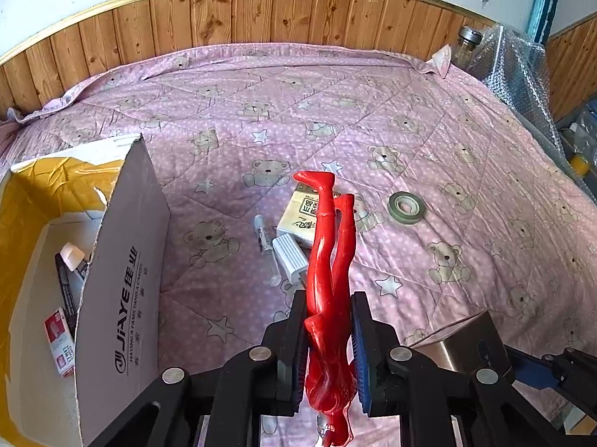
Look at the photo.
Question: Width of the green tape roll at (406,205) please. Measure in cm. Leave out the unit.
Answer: 5.2

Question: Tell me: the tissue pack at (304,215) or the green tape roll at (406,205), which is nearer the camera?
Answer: tissue pack

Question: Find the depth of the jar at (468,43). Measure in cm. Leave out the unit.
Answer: 60.1

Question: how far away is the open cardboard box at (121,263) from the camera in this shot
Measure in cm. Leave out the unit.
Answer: 17.7

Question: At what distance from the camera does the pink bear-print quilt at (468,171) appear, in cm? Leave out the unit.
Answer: 44.4

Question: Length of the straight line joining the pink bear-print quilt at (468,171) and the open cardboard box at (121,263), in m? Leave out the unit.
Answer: 0.498

